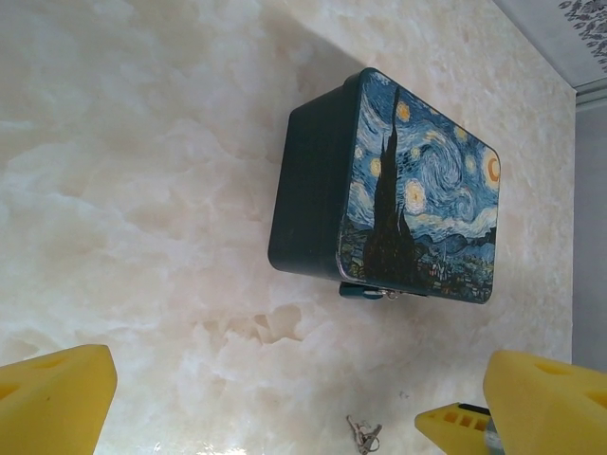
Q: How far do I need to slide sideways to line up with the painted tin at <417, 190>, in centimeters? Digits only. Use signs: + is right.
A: 7.7
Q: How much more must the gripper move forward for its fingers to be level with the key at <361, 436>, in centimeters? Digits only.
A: 13.4
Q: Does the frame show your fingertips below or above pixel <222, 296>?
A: below
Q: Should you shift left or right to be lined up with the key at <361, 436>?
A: right
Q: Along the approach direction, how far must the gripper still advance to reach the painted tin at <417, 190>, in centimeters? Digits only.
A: 16.2
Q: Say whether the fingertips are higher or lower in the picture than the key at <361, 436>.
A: higher
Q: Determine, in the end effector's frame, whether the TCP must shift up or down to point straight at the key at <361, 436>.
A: down
